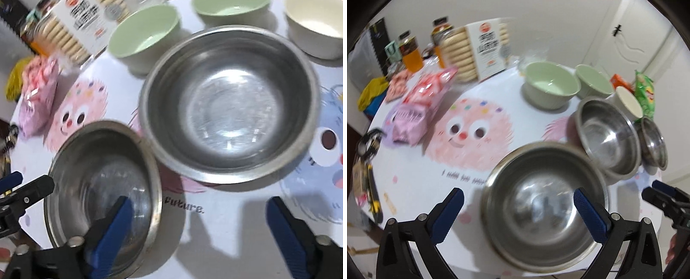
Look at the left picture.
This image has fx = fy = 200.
Question: Am I right that the point at (215,91) is closer to the camera than the round white table located at (240,253), or not?
Answer: no

Question: Am I right that the cream bowl located at (323,23) is closer to the camera than the point at (53,124), or not?
Answer: yes

Question: Am I right that the point at (242,128) is closer to the camera than the point at (283,163), or not?
Answer: no

Question: Am I right that the point at (62,178) is closer to the camera than the point at (257,114), or not?
Answer: no

Question: Distance of the point at (109,146) from the lens? Roughly is fine.
Answer: 248 mm

Question: Roughly how far is the round white table located at (240,253) from the cream bowl located at (323,23) in the actual scene? Roughly is fine.
Answer: 340 mm

